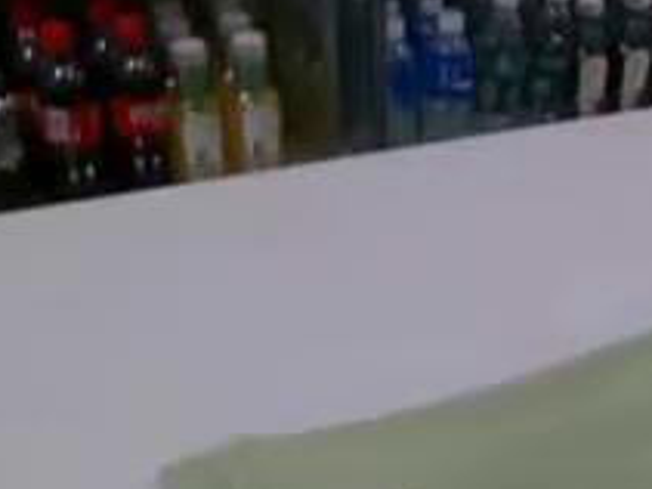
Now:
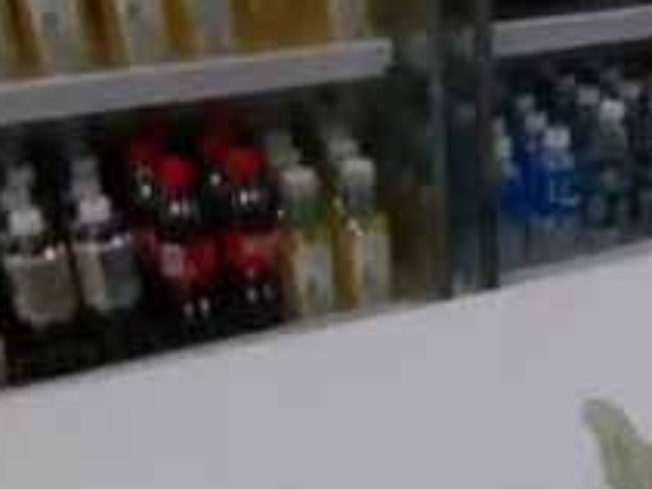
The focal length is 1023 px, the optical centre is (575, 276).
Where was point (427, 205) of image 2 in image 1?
[319, 80]
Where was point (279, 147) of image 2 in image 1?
[169, 15]
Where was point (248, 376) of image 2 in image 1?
[116, 225]
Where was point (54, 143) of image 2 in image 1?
out of view
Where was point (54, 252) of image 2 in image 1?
out of view
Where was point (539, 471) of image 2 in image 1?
[379, 316]
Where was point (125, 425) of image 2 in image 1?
out of view
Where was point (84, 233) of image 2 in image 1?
out of view
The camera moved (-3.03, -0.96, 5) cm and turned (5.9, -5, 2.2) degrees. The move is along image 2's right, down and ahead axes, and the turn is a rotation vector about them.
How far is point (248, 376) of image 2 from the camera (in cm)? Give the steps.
Same point in image 1: (116, 225)
Lens distortion: small
Corrected for the turn = (116, 225) rotated by (-5.9, 5, -2.2) degrees = (220, 346)
Parallax in y = 346 − 376 = -30 px
Pixels from centre = 346 − 276 = 70 px
Depth = (focal length × move down − pixels from centre × move ahead) ÷ parallax = (1023 × (-0.96) − 70 × 5) ÷ (-30) = (-982.08 − 350) ÷ (-30) = -1332.08 ÷ (-30) = 44.4 cm
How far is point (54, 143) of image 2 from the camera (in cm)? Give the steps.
Same point in image 1: out of view, so can't triangulate
Depth ≈ 121.6 cm
